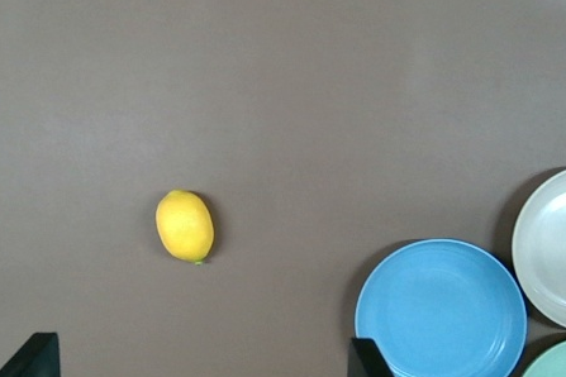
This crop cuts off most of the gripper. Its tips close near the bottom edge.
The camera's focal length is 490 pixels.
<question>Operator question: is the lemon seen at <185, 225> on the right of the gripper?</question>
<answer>No</answer>
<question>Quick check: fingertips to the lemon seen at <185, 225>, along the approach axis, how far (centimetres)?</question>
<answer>39.2cm forward.</answer>
